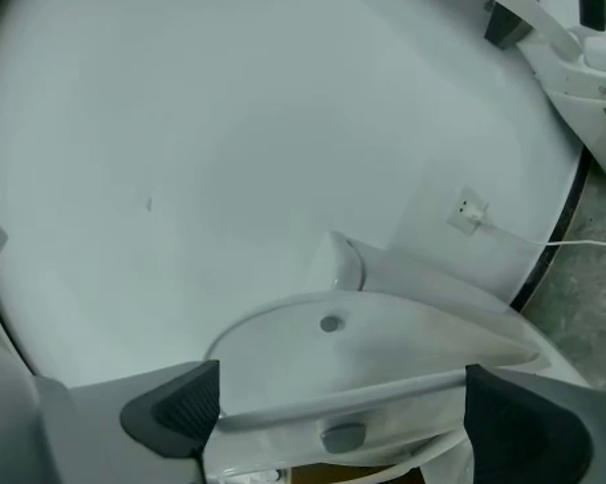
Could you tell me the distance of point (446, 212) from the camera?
13.41 inches

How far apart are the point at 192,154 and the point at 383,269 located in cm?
35.9

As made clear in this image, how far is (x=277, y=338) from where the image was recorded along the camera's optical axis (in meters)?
0.16

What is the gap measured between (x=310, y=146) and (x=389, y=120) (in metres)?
0.14

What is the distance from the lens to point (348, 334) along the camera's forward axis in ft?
0.48

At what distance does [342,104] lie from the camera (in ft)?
0.98

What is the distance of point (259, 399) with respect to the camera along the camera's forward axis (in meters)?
0.18

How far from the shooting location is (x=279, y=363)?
0.17m

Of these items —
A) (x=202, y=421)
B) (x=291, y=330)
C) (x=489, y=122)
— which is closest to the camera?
(x=202, y=421)

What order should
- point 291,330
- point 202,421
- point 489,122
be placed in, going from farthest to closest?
1. point 489,122
2. point 291,330
3. point 202,421

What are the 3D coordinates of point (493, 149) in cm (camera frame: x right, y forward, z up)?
(38.5, 29.4, 21.2)

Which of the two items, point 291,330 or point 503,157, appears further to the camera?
point 503,157

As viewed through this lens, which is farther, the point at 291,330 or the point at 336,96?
the point at 336,96

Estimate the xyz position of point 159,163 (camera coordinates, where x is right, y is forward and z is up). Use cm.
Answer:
(-26.6, 33.4, 14.8)

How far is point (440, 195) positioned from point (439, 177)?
36 mm

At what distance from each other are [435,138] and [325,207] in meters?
0.24

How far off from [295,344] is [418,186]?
341 millimetres

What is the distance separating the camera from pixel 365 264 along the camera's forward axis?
17.2 cm

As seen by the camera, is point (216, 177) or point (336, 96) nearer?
point (336, 96)

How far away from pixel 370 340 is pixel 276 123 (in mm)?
337

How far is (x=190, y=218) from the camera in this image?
36.2 centimetres

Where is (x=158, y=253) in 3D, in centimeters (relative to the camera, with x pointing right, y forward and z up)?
(-30.3, 38.4, -1.7)

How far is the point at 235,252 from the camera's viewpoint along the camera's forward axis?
37.8 cm
